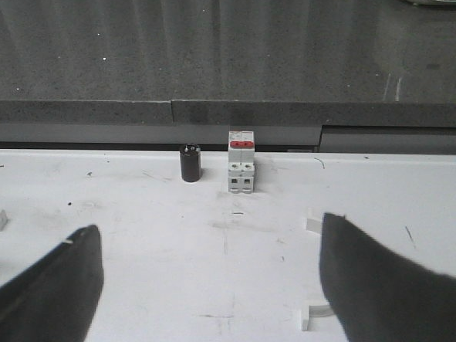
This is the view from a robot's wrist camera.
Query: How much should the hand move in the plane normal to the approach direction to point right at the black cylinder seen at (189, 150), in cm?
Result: left: 3.0cm, down: 11.9cm
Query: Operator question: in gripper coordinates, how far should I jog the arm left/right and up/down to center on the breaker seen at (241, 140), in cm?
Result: right: 4.0cm, down: 9.9cm
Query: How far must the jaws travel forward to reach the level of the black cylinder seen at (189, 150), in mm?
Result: 396mm
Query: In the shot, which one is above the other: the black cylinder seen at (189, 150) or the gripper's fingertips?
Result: the black cylinder seen at (189, 150)
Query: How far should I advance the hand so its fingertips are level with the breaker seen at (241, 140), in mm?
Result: 382mm
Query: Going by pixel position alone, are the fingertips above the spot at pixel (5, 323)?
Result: yes
